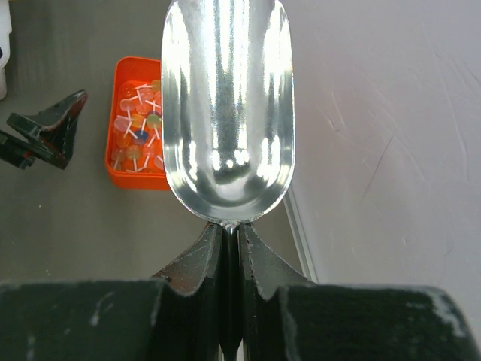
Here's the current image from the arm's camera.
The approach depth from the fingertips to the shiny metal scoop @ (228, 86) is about 4.1 cm.
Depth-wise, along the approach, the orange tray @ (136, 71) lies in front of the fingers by 34.6 cm.
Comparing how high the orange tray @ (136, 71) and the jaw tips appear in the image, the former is higher.
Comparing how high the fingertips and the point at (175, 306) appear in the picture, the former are higher.
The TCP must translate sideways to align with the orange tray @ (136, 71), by 15.7 cm left.
